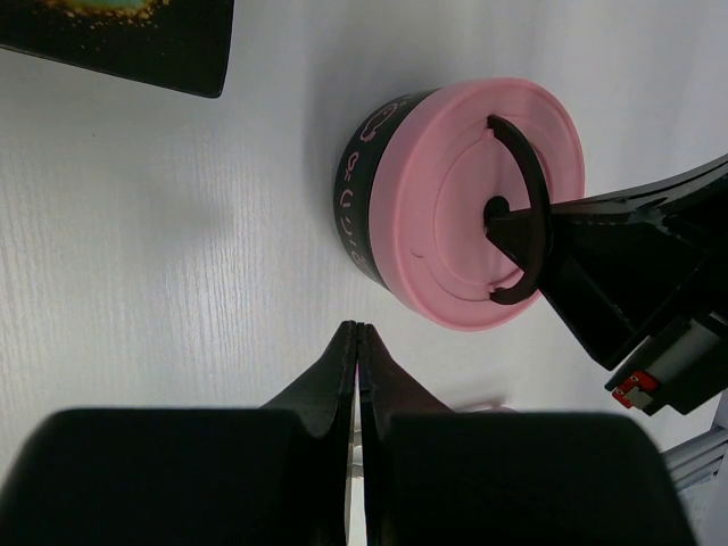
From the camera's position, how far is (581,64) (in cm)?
31.2

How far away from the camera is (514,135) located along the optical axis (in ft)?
0.62

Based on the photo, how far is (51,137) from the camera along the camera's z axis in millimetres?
183

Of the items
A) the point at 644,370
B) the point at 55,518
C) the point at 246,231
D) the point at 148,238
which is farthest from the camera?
the point at 246,231

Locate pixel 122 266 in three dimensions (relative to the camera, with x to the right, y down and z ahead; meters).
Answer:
(-0.116, -0.005, 0.210)

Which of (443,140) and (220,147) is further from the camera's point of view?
(220,147)

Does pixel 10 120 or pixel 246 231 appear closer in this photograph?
pixel 10 120

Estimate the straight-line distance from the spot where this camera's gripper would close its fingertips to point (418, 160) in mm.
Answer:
81

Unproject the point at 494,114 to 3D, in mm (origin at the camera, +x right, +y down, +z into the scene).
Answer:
(57, -72, 197)

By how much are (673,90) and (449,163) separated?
0.30 metres

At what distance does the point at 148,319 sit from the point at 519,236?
18.3 cm

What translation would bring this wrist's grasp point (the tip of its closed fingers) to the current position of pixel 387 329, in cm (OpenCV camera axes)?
(1.6, 1.5, 14.7)

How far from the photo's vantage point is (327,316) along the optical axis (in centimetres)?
27.1

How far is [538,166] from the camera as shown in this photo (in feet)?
0.60

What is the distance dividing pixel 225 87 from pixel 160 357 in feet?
0.46

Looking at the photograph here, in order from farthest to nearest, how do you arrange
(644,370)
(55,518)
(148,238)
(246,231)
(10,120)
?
(246,231), (148,238), (10,120), (644,370), (55,518)

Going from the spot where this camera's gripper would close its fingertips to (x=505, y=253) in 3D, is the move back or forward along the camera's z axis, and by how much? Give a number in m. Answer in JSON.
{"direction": "forward", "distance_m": 0.056}

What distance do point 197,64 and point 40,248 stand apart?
10.5 centimetres

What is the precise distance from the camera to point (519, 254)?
19.9cm

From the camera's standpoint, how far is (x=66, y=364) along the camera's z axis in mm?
210

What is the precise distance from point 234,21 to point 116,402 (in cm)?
19.6

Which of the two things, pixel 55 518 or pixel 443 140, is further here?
pixel 443 140

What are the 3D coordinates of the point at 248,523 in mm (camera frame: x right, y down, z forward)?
(-8, 16, 29)

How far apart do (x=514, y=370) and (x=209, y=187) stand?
284mm

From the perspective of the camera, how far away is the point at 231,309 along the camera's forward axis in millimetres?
241

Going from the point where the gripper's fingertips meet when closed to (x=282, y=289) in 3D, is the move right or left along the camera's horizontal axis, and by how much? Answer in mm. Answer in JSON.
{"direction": "left", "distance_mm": 45}

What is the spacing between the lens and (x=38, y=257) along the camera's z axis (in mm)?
192
